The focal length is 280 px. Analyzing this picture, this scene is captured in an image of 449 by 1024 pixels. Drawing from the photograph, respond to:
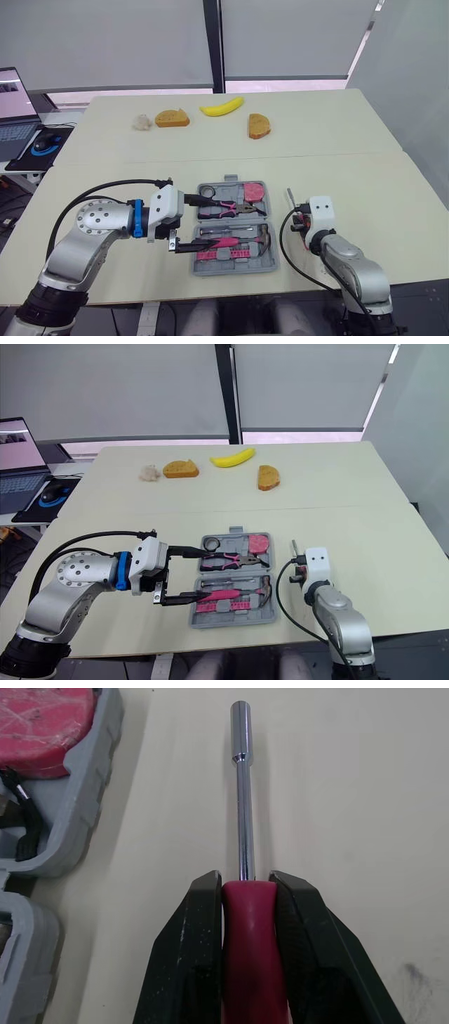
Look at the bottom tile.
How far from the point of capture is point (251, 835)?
4.23 inches

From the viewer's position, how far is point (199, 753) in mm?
144

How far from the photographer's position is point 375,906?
0.107m

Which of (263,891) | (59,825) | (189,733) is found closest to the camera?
(263,891)

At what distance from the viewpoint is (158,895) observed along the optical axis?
0.383 ft

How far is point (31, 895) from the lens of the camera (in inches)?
4.71

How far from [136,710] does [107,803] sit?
0.209 feet

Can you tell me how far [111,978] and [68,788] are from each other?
0.265 ft

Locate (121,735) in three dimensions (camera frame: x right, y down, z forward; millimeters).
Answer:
(-57, -69, 153)

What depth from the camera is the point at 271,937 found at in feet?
0.262

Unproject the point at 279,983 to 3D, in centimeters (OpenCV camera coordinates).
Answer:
(1.5, 3.3, 7.4)

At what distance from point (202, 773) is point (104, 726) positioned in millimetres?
53

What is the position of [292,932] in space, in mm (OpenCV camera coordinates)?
(18, 19, 71)

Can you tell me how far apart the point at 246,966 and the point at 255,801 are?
0.079 meters

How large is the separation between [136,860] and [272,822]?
0.063 metres

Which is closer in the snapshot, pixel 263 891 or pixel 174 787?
pixel 263 891

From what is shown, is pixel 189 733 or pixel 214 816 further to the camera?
pixel 189 733

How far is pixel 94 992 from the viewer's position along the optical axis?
0.338ft

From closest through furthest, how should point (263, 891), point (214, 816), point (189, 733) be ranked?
point (263, 891) → point (214, 816) → point (189, 733)

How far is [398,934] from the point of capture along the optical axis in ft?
0.340

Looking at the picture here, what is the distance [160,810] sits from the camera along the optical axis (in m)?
0.133

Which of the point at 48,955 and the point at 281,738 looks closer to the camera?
the point at 48,955

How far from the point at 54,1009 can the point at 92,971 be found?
1.8cm
